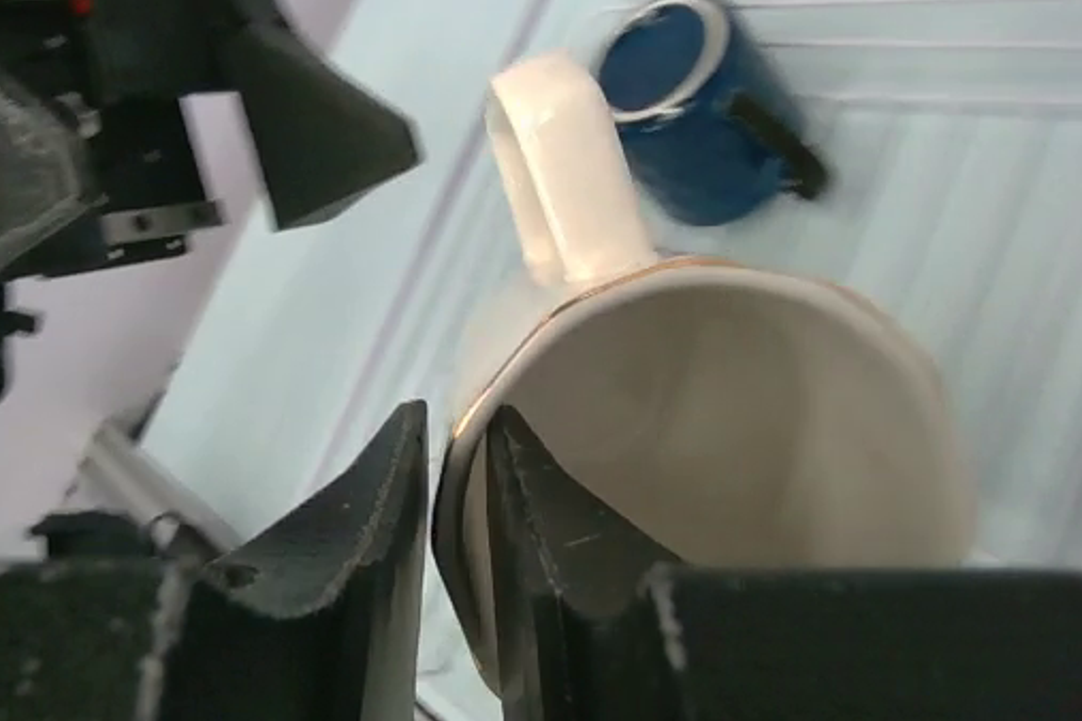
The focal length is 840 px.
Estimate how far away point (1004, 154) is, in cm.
36.9
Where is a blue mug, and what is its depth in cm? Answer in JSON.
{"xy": [705, 118], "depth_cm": 36.7}
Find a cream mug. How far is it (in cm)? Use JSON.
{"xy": [743, 410], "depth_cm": 16.5}
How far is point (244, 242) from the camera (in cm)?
77.5
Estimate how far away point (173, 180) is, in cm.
27.7
